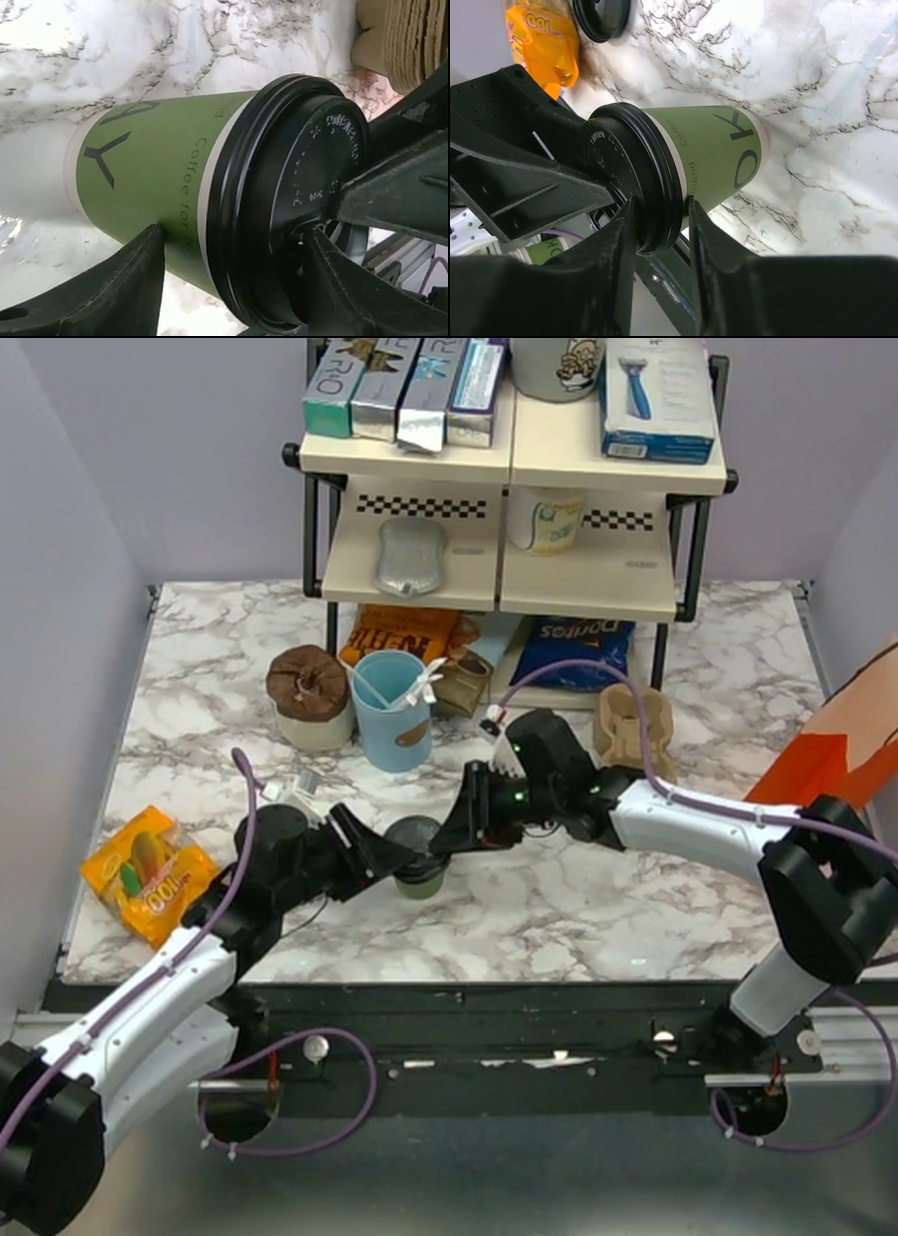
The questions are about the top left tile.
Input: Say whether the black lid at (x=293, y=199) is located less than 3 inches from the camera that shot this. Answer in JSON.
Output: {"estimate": false}
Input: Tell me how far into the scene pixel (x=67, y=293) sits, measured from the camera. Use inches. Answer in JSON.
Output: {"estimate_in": 3.5}
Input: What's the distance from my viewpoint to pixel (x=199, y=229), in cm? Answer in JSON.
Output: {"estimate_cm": 13.0}
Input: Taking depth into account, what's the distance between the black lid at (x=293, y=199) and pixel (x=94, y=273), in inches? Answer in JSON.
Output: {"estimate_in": 2.4}
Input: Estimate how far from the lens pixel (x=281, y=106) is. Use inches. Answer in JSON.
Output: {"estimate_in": 5.2}
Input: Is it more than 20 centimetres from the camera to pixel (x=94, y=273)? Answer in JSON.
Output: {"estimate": false}
